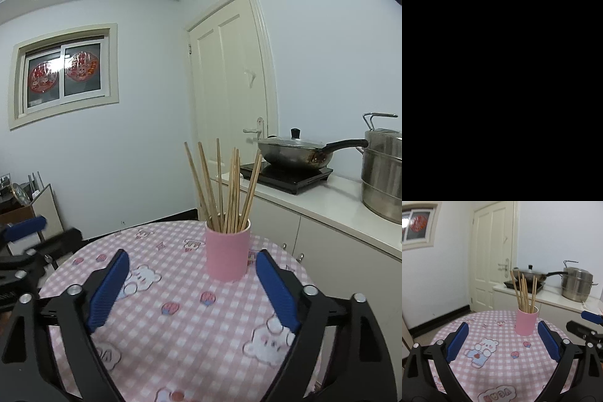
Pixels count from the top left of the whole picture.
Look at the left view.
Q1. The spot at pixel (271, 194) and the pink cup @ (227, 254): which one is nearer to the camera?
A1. The pink cup @ (227, 254)

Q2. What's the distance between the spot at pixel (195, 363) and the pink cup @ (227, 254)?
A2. ~18.1 cm

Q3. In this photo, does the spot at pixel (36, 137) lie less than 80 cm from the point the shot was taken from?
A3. Nope

